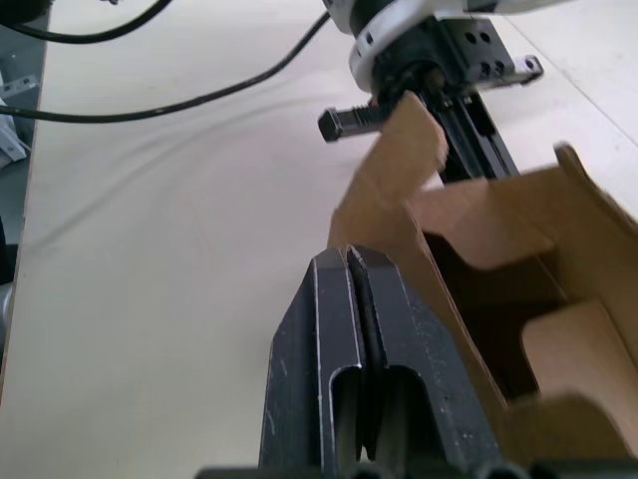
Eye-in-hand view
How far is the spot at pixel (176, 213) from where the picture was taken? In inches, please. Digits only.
9
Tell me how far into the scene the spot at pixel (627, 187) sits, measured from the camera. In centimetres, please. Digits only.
25
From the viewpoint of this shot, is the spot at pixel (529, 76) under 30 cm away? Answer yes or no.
yes
